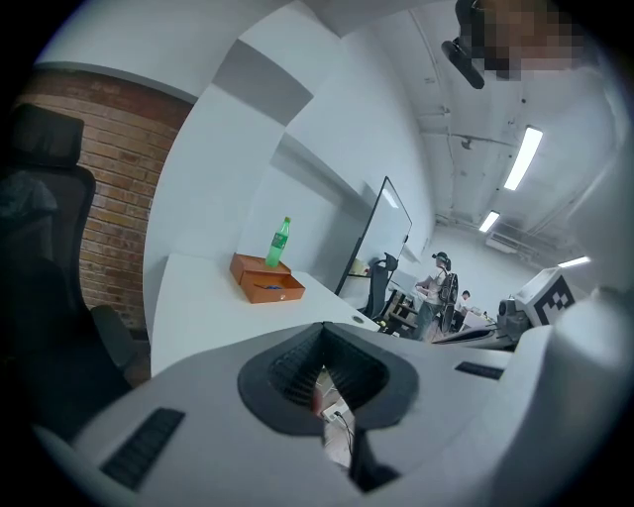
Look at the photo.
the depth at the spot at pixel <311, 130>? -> 69.1 cm
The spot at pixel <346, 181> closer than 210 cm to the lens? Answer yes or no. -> yes
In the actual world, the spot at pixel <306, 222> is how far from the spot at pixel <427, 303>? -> 217.6 cm
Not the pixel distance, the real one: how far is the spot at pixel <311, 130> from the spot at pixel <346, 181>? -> 42.7 cm
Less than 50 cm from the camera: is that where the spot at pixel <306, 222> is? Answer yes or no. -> no
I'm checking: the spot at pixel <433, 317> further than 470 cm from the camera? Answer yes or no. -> no
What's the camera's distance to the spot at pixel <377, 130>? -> 102.9 cm
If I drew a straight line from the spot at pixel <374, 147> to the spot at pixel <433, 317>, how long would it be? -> 245.8 cm
